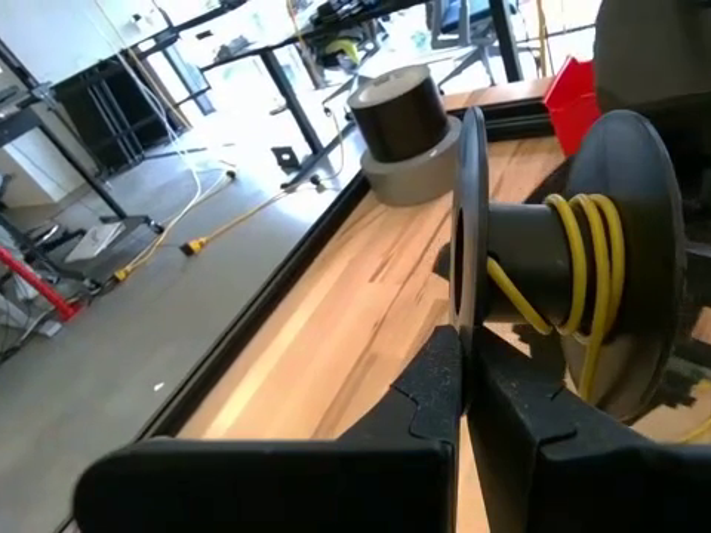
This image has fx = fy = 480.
Length of the straight line joining the surface at (625, 176) and the surface at (162, 150)?
=> 449 cm
Depth reading at the surface at (341, 242)?
=> 58 cm
the depth at the surface at (625, 176)?
=> 11 cm
The surface at (517, 421) — depth?
=> 6 cm
Estimate how far from the lens the surface at (190, 178) is.
=> 368 cm
So how far away from us is the surface at (307, 147) in this picture?
=> 315 cm
